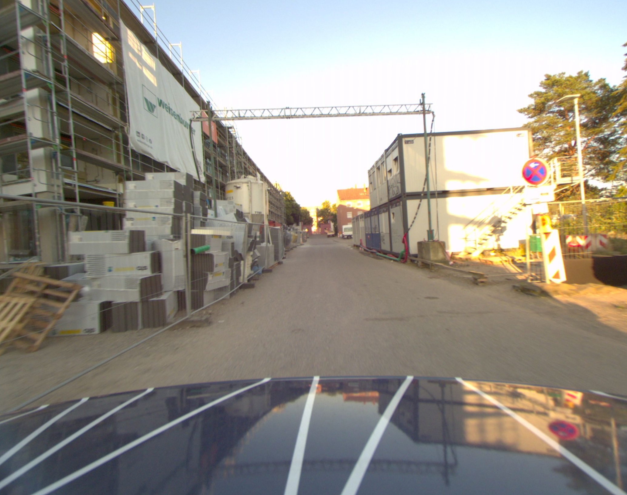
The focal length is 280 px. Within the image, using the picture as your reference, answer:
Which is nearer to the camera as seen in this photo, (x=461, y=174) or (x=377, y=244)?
(x=461, y=174)

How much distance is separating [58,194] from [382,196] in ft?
47.6

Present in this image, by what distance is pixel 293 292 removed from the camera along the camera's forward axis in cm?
808

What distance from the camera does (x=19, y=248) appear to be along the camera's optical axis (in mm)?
11121

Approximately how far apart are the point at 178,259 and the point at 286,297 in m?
3.08

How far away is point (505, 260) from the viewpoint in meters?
10.6

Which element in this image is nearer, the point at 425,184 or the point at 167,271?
the point at 167,271

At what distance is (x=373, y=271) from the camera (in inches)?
463

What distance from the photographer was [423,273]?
413 inches

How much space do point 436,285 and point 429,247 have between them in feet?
8.62

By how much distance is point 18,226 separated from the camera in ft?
36.6

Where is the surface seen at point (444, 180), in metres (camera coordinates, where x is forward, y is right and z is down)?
(12.29, 5.94, -3.01)

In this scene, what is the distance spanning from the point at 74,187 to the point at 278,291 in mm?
8182

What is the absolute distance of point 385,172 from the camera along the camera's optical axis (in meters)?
14.7

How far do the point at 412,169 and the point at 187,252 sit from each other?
34.5ft

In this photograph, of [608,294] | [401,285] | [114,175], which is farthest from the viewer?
[114,175]

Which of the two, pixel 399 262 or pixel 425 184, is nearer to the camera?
pixel 425 184

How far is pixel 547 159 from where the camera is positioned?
1035 inches

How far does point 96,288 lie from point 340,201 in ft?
227

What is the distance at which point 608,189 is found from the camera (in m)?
27.4

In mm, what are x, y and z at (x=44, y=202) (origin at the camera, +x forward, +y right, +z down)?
(9808, -9432, -1608)

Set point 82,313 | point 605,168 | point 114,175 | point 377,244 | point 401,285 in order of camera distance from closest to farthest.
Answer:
point 82,313
point 401,285
point 114,175
point 377,244
point 605,168

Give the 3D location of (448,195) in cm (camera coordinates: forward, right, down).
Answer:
(1337, 664, -255)
